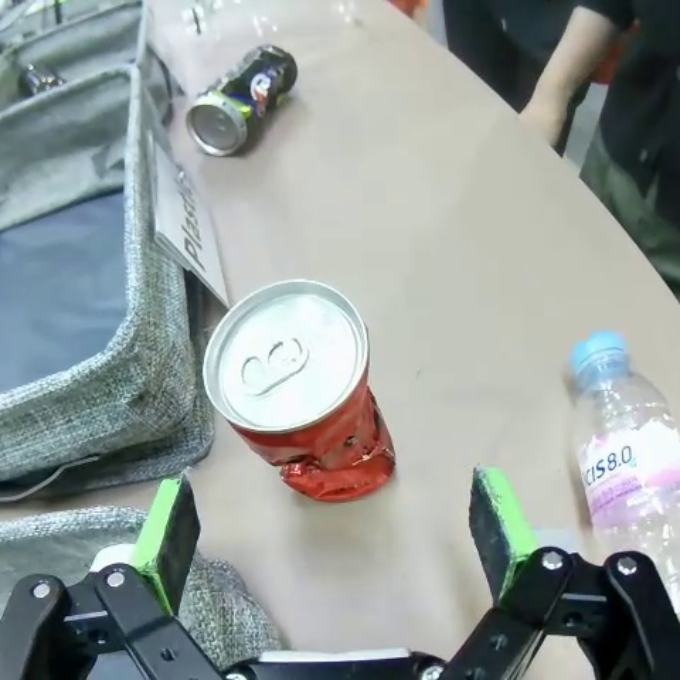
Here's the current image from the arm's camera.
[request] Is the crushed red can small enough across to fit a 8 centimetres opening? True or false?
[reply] true
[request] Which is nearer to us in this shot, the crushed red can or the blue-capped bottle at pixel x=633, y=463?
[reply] Looks like the crushed red can.
